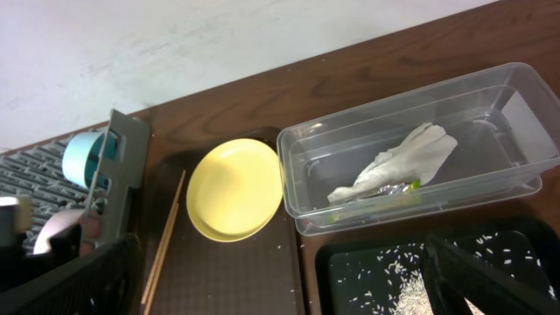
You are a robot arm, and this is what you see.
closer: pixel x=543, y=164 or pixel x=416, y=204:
pixel x=543, y=164
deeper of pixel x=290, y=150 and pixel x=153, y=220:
pixel x=153, y=220
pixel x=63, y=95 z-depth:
0.633 m
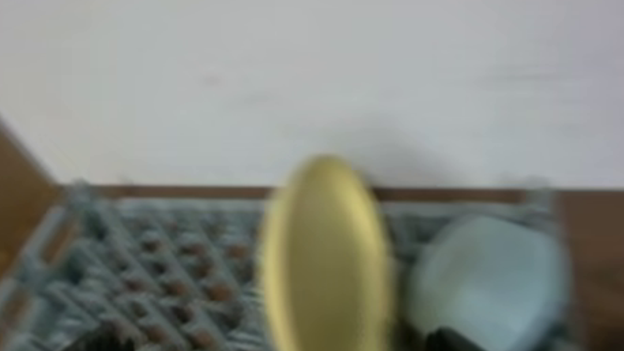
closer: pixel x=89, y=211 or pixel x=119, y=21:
pixel x=119, y=21
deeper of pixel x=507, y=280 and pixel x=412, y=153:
pixel x=412, y=153
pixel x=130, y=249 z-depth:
0.499 m
